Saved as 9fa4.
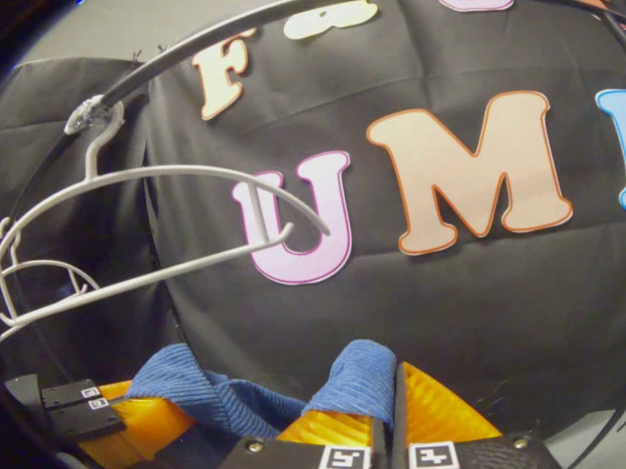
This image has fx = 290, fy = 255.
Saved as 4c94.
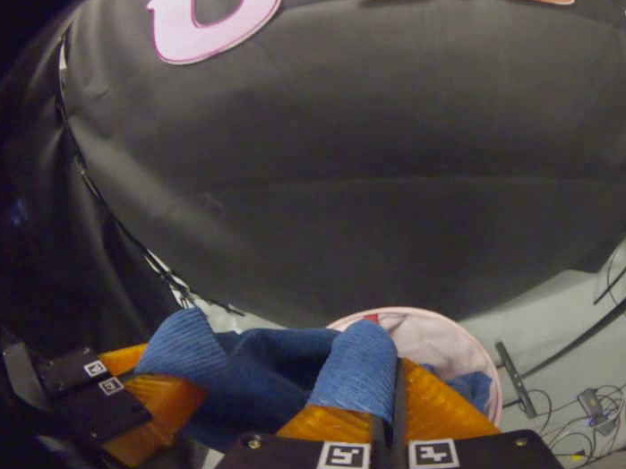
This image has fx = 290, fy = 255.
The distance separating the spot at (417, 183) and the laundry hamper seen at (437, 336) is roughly 350 millimeters.
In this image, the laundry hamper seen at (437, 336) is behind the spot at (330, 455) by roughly 451 millimeters.
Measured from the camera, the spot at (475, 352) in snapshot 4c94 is 399 millimeters away.
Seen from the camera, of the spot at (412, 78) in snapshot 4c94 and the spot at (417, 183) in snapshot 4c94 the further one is the spot at (417, 183) in snapshot 4c94.
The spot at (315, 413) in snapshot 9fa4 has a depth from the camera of 92 millimeters.
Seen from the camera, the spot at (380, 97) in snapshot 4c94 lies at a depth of 387 millimeters.
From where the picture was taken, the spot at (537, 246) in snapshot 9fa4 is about 423 millimeters away.
